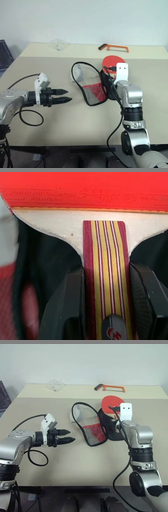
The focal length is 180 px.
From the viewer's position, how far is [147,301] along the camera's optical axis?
64 mm

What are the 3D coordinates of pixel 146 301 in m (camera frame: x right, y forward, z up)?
(0.023, 0.065, -0.017)

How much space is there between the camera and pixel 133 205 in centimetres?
10.9

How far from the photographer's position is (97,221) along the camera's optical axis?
0.331 feet

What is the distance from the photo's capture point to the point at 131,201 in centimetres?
10.9

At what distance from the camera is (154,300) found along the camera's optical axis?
63 millimetres

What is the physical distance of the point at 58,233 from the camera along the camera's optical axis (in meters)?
0.101

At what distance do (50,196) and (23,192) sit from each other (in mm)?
15

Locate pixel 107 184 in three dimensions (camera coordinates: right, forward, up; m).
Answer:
(0.014, 0.107, 0.044)

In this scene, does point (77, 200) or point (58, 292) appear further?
point (77, 200)

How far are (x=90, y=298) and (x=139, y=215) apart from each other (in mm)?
62

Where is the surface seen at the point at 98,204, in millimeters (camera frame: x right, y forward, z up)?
(9, 106, 31)

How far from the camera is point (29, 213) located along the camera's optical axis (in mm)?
102

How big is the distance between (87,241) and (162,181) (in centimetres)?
6.4

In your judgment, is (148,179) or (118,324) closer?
(118,324)

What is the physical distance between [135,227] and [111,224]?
15 millimetres

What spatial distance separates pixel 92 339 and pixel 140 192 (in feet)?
0.295

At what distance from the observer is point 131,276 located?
8.3cm

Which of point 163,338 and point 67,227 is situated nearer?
point 163,338

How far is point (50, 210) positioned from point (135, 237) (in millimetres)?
52

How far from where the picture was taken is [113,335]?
2.91 inches
